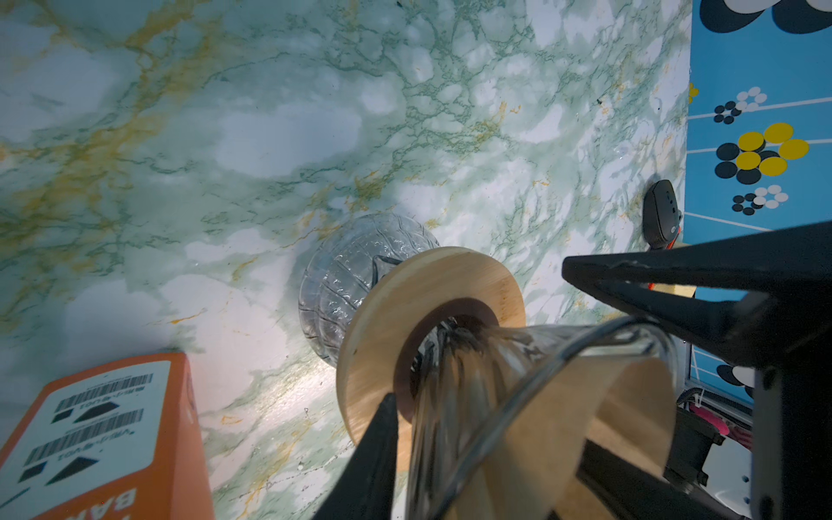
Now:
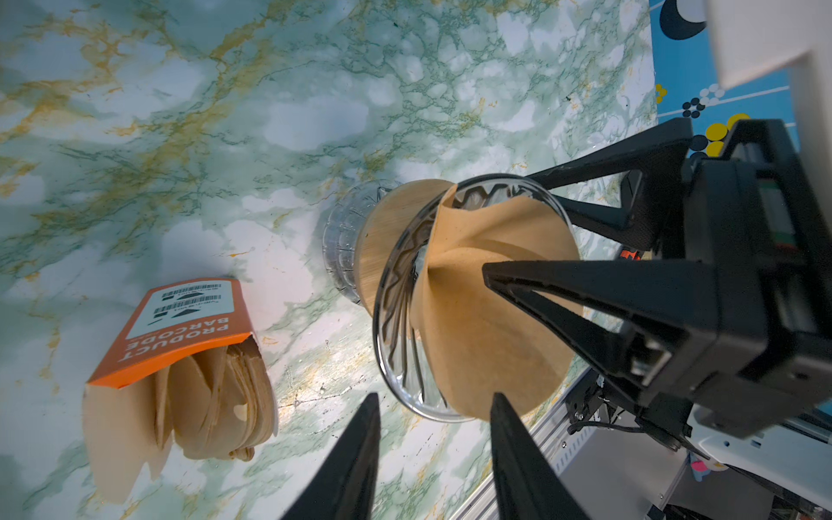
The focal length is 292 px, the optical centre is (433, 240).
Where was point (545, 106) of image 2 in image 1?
[574, 111]
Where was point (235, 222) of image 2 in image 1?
[177, 277]
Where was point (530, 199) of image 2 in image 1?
[639, 351]
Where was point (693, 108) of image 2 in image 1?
[727, 113]
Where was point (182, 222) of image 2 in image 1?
[95, 286]
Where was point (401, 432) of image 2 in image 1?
hidden
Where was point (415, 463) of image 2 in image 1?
out of view
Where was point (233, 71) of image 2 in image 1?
[164, 68]
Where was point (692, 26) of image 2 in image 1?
[738, 18]
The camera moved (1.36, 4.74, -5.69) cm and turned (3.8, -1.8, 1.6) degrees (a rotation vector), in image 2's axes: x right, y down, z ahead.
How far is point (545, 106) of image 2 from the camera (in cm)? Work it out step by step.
In image 1: (574, 111)
Lens distortion: small, but non-square pixels can throw off triangulation
Depth by eye: about 37.0 cm
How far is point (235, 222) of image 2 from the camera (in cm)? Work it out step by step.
In image 1: (177, 277)
Lens distortion: small
With the camera's turn undone = (177, 277) rotated by (-3.8, 1.8, -1.6) degrees = (191, 303)
Disparity in y = 303 - 222 = 81 px
Pixels from centre = 303 - 240 = 63 px
Depth = (focal length * move down - pixels from centre * move ahead) / disparity = (292 * 4.74 - 63 * (-5.69)) / 81 = (1384.08 - (-358.47)) / 81 = 1742.55 / 81 = 21.5 cm
